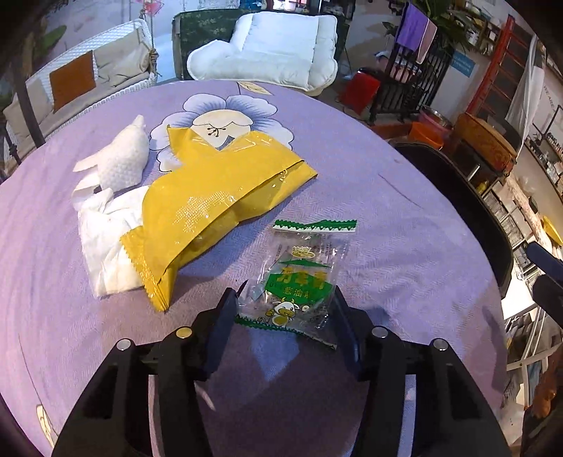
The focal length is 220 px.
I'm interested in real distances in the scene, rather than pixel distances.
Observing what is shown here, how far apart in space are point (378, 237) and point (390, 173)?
0.078 meters

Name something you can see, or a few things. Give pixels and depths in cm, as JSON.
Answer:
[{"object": "purple tablecloth", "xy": [387, 218], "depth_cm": 14.9}, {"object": "yellow wrapper", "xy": [210, 207], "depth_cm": 10.3}]

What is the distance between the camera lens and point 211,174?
0.111m

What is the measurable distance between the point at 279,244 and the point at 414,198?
128 mm

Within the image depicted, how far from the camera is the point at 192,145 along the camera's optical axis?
12.2cm

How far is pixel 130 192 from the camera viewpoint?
12.3 cm

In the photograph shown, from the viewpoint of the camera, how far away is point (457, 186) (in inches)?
12.53

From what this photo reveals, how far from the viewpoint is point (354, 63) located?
187.1cm

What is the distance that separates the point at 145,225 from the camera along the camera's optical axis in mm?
98

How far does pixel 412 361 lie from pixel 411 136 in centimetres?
171.4

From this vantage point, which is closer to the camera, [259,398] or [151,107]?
[259,398]

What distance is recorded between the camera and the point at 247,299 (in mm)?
111

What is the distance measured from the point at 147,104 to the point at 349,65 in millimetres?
2795

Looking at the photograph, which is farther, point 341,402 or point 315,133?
point 315,133

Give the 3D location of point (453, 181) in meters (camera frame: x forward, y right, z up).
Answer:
(0.324, 0.342, 0.110)

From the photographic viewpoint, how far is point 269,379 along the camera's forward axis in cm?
9.2

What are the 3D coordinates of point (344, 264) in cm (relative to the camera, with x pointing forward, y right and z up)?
(12.4, 3.7, -1.7)
